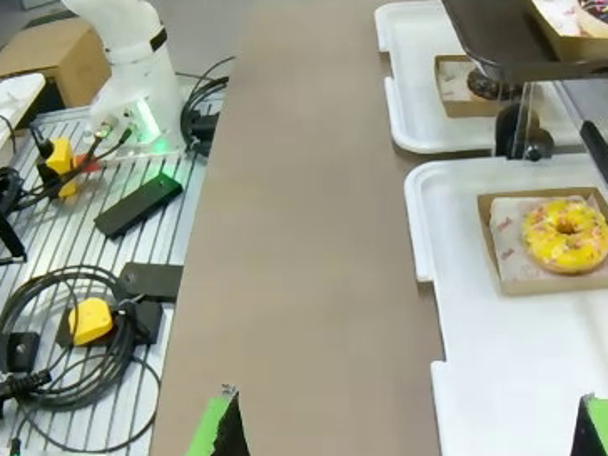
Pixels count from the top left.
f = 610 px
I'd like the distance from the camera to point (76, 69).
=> approx. 266.3 cm
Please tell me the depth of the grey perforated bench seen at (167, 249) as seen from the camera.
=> approx. 92.1 cm
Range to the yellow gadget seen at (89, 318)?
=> approx. 78.6 cm
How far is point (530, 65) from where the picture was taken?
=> approx. 44.0 cm
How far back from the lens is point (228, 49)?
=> approx. 298.1 cm
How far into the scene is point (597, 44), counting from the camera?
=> approx. 43.8 cm
